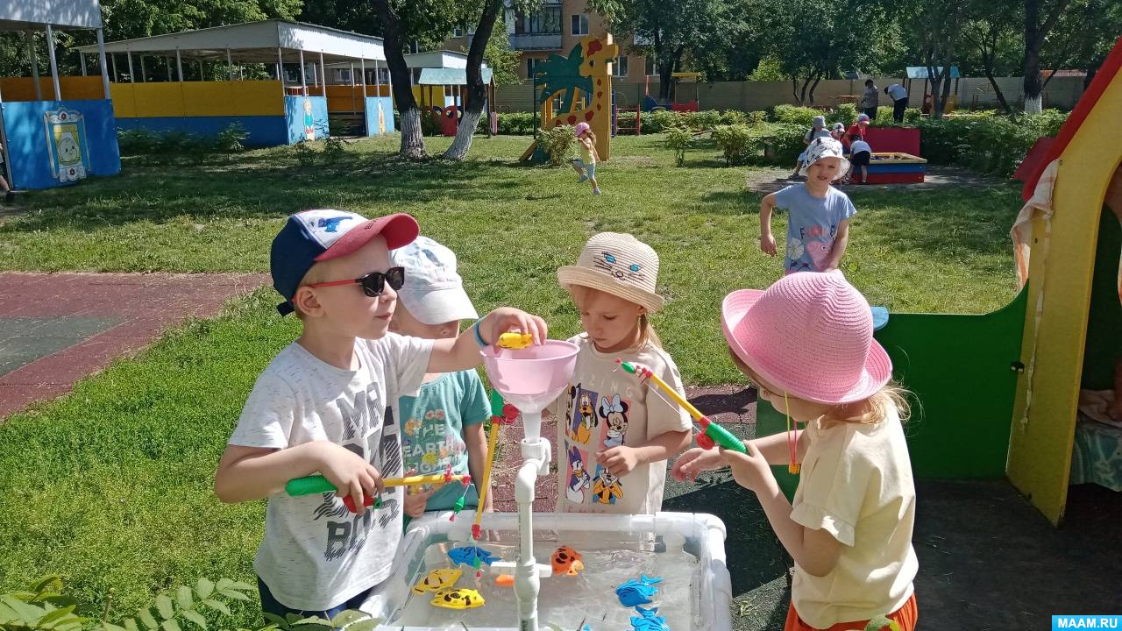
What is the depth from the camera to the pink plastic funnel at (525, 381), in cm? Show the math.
Edge pixels: (484, 363), (576, 363)
Actual span across the view ≈ 17.9 cm
Span in the image = 576 − 484 = 92 px
Focal length ≈ 870 px
Distance from the camera = focal length × actual span ÷ span in the image = 870 × 17.9 ÷ 92 = 169.3 cm
